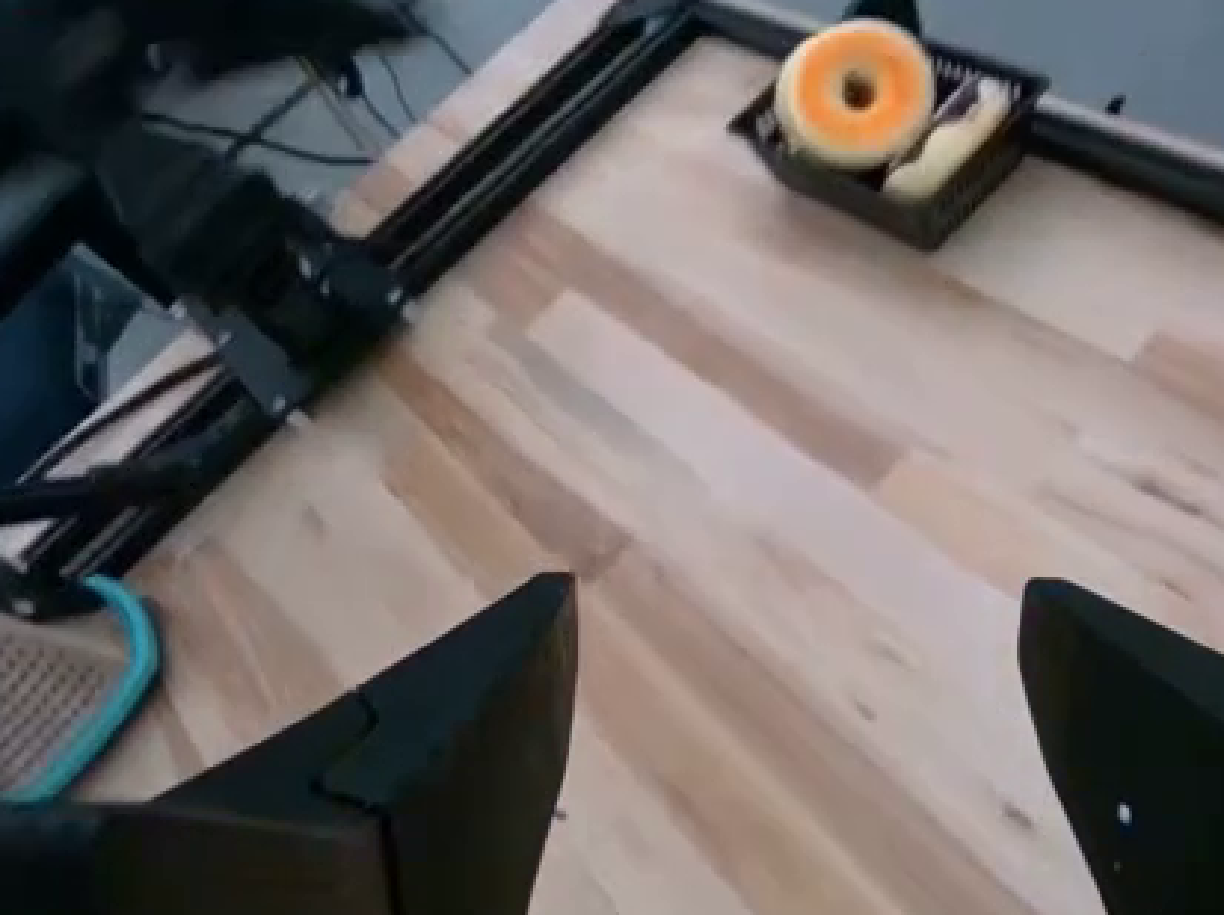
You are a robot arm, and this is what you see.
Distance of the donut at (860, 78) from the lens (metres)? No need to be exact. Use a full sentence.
The donut at (860, 78) appears at a camera distance of 0.54m.
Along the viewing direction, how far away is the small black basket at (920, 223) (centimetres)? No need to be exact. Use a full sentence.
The small black basket at (920, 223) is at a depth of 54cm.
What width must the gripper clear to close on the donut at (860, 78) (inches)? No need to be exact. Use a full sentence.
The donut at (860, 78) is roughly 3in across.
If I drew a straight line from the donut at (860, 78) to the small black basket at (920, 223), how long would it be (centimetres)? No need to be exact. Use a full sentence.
From the donut at (860, 78) to the small black basket at (920, 223) it is 9cm.
